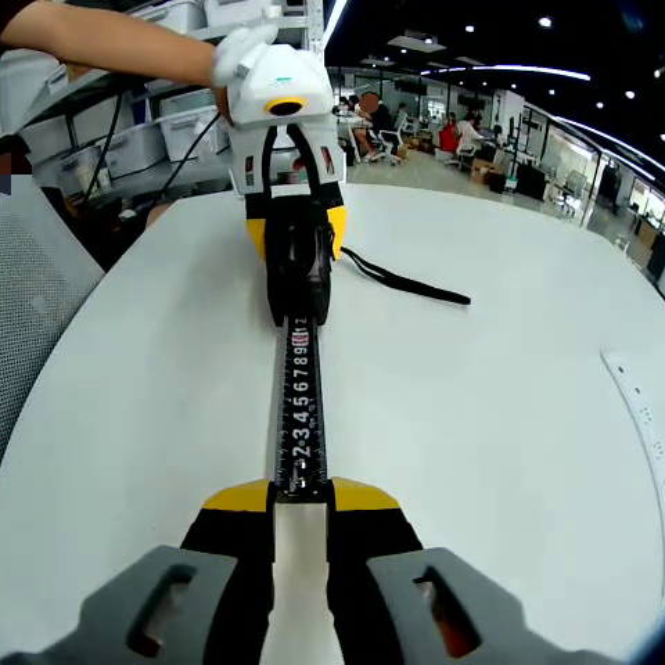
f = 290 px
- Estimate the numbered blade's real width, not how big it looks in the image. [inches] Answer in JSON.
- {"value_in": 0.8}
- Find the depth of the numbered blade. [inches] Answer in JSON.
- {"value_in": 4.9}
